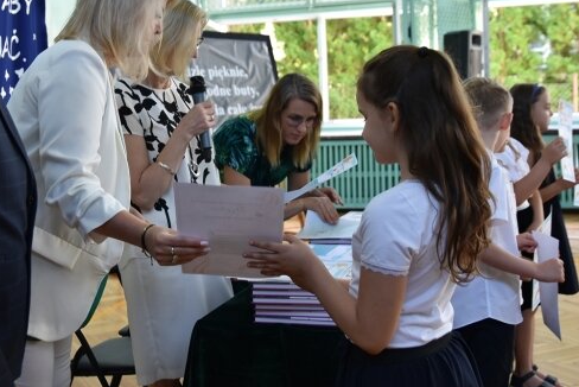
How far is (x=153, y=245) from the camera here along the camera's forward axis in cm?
167

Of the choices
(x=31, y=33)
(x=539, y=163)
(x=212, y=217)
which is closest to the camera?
(x=212, y=217)

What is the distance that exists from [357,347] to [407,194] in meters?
0.34

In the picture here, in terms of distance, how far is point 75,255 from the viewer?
1698 mm

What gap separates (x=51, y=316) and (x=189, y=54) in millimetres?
994

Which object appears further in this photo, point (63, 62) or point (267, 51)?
point (267, 51)

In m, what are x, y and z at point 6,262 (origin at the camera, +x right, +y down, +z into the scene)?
(-0.41, 0.10, 1.20)

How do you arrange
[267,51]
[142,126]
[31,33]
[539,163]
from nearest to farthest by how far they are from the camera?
[142,126] → [539,163] → [31,33] → [267,51]

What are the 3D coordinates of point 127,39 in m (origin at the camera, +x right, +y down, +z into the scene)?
(-0.37, -0.35, 1.86)

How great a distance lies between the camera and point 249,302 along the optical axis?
2321 millimetres

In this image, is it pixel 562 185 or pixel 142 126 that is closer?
pixel 142 126

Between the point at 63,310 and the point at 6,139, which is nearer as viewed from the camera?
the point at 6,139

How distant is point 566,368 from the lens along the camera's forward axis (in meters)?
3.98

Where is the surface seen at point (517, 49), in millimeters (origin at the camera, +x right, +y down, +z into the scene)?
(2537, -1610, 9472)

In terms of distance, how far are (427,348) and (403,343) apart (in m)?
0.06

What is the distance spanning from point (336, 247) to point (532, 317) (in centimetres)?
141

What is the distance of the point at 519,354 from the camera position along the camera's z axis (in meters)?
3.63

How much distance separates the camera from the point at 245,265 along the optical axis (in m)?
1.67

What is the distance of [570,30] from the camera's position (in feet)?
30.6

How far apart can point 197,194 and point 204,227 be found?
0.25 ft

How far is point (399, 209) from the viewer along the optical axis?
5.17ft

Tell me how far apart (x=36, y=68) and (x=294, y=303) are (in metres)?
0.90

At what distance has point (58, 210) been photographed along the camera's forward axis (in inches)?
65.5
